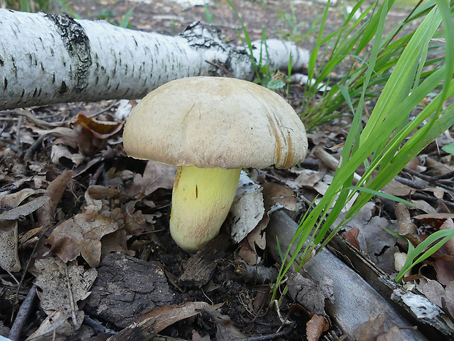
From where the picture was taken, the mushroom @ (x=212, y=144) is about 6.8 inches away.
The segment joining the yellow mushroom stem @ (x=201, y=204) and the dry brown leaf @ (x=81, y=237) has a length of 3.0 inches.
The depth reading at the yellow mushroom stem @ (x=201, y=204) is 8.6 inches.
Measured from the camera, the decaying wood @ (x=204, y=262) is 8.7 inches away.
